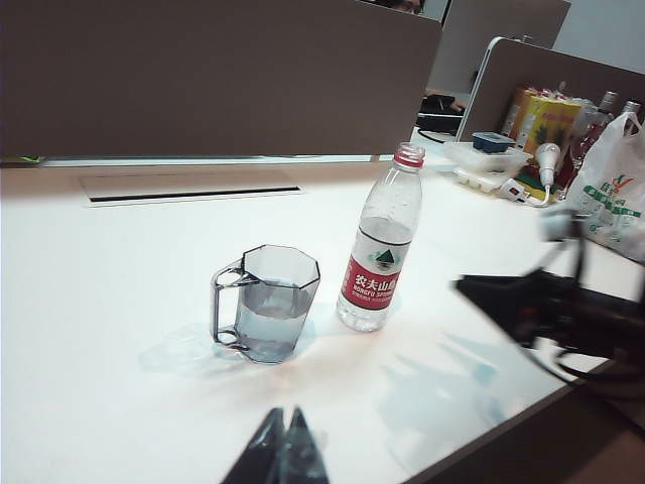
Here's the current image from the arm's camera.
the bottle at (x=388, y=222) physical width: 2.4 in
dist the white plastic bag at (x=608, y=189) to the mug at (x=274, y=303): 33.0 in
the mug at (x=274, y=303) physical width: 4.0 in
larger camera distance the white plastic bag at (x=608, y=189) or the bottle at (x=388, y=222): the white plastic bag
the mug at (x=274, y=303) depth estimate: 17.5 in
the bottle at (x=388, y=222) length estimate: 9.0 in
